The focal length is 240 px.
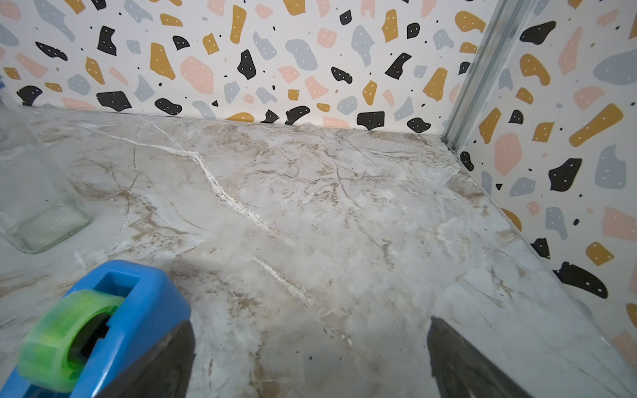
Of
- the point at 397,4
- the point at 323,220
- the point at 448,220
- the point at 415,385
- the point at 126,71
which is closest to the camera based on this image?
the point at 415,385

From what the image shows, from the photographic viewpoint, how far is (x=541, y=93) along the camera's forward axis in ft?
1.125

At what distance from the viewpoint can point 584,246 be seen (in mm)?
286

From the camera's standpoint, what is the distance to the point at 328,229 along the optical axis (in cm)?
26.2

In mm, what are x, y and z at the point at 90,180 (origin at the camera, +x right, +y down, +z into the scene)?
(-278, -20, 281)

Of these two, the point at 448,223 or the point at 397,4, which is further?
the point at 397,4

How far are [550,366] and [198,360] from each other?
0.258m

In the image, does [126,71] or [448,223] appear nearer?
[448,223]

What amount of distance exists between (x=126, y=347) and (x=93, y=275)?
53 mm

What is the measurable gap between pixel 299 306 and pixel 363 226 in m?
0.112

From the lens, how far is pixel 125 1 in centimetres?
36.0

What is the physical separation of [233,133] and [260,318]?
0.300m

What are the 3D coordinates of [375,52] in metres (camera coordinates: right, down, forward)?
(0.099, -0.239, 0.416)

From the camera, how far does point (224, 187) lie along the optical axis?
296mm

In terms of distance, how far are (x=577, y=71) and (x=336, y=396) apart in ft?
1.420

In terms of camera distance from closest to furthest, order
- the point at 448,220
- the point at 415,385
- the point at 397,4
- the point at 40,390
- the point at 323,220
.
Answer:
the point at 40,390 < the point at 415,385 < the point at 323,220 < the point at 448,220 < the point at 397,4

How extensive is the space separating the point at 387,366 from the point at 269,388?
8.3 centimetres

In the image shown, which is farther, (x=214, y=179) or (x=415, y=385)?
(x=214, y=179)

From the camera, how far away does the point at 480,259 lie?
0.253 metres

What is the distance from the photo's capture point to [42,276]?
19.2 cm

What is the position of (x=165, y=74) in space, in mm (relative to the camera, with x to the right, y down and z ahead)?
(-280, -212, 423)

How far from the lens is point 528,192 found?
14.00 inches

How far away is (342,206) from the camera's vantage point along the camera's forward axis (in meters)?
0.291
